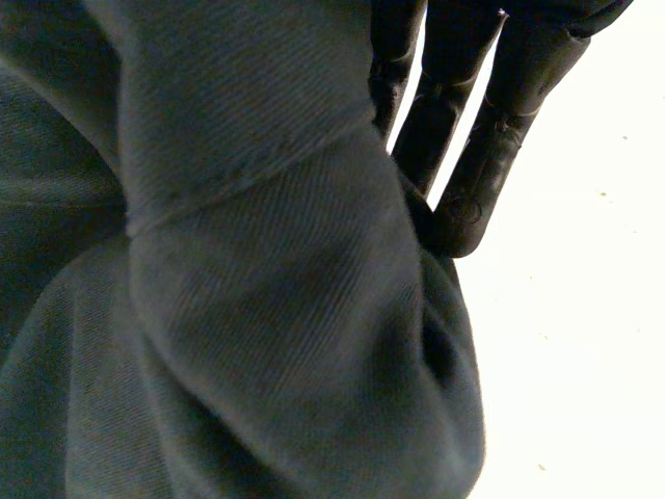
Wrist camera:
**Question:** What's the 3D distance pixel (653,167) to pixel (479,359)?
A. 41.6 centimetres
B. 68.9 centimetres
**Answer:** A.

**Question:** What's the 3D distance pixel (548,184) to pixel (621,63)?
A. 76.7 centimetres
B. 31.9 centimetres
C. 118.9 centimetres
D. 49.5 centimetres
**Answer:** B.

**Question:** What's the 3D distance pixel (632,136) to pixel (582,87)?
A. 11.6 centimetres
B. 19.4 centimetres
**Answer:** A.

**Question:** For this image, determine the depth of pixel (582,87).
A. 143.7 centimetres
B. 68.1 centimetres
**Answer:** B.

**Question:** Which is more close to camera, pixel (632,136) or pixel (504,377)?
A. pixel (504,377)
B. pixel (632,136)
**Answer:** A.

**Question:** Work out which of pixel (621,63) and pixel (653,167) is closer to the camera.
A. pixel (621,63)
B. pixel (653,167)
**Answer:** B.

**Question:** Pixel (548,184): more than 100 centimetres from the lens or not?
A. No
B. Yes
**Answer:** A.

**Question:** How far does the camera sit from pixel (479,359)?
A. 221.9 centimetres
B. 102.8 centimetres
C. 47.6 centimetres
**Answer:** C.

